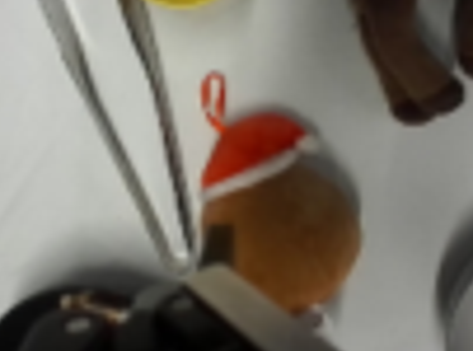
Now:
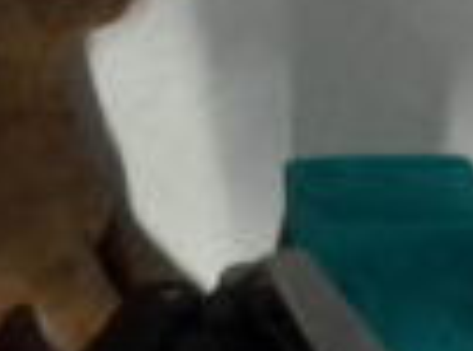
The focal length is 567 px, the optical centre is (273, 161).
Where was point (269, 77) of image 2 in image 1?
out of view
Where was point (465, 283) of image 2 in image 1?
out of view
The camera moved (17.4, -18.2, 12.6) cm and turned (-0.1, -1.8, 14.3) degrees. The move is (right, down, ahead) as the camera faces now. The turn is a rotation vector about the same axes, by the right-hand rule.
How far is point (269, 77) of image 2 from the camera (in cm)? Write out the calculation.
In image 1: out of view, so can't triangulate
Depth by eye ≈ 21.1 cm
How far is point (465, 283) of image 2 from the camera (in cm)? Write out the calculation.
In image 1: out of view, so can't triangulate
Depth by eye ≈ 12.1 cm
